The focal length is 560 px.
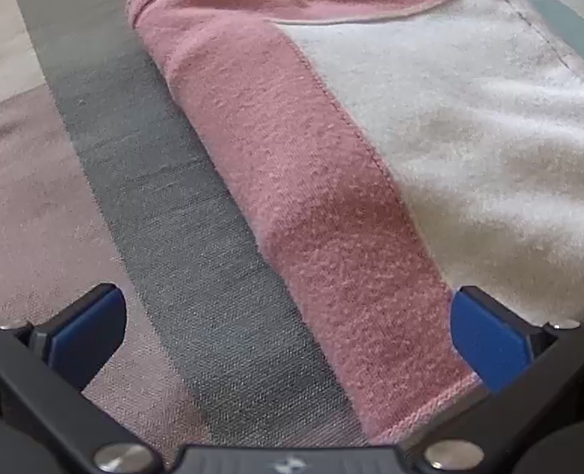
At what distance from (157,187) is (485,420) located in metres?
0.221

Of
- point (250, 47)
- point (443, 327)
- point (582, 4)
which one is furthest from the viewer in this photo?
point (582, 4)

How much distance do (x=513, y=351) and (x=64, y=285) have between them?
186 millimetres

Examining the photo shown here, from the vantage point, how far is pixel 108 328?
13.6 cm

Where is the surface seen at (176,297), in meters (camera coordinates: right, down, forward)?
(-0.049, 0.026, 0.236)

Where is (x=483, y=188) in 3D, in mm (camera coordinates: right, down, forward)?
(82, -19, 232)

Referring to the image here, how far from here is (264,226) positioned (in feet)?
0.736

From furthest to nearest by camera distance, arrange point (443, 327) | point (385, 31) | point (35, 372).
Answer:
point (385, 31)
point (443, 327)
point (35, 372)

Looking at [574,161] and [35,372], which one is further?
[574,161]

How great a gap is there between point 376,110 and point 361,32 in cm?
7.4

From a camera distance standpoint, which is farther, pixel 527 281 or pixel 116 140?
pixel 116 140

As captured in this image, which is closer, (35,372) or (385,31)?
(35,372)

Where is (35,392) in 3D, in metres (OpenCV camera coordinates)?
(-0.039, 0.025, 0.077)

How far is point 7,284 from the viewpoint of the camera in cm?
22.6

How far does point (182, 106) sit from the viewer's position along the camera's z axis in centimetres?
27.1

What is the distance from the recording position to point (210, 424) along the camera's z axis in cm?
20.6

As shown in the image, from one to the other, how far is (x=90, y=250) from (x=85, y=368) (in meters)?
0.129

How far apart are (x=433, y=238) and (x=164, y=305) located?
0.113m

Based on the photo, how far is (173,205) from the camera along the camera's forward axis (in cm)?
26.2

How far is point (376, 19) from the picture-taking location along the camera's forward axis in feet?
1.031

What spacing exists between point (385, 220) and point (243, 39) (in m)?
0.118

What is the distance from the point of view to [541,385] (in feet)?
0.264

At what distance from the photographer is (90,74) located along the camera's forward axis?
0.306m
